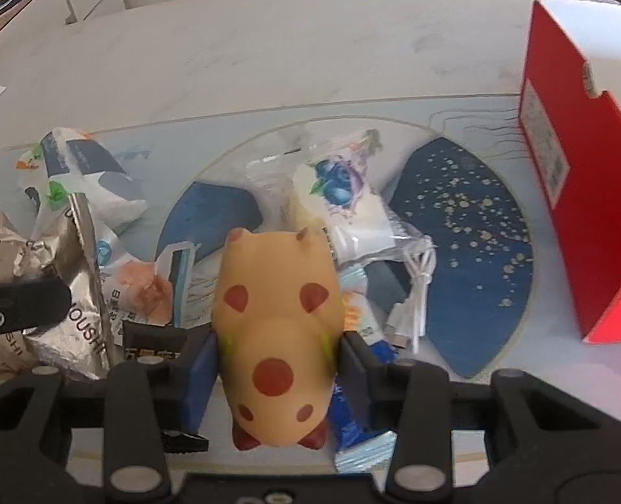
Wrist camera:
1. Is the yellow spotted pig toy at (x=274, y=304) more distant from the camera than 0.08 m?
Yes
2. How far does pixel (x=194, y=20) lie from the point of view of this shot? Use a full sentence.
The estimated depth of pixel (x=194, y=20) from the camera is 0.545 m.
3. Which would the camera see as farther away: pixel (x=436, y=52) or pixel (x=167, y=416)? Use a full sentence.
Depth comparison of pixel (x=436, y=52) and pixel (x=167, y=416): the farther is pixel (x=436, y=52).
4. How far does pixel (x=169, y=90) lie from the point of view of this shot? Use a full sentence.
The depth of pixel (x=169, y=90) is 0.443 m.
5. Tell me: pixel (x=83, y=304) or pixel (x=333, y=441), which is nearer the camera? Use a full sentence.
Of the two, pixel (x=83, y=304) and pixel (x=333, y=441), the one nearest the camera is pixel (x=83, y=304).
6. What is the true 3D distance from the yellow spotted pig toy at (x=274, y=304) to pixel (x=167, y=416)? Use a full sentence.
As the crow flies, the yellow spotted pig toy at (x=274, y=304) to pixel (x=167, y=416) is 0.055 m.
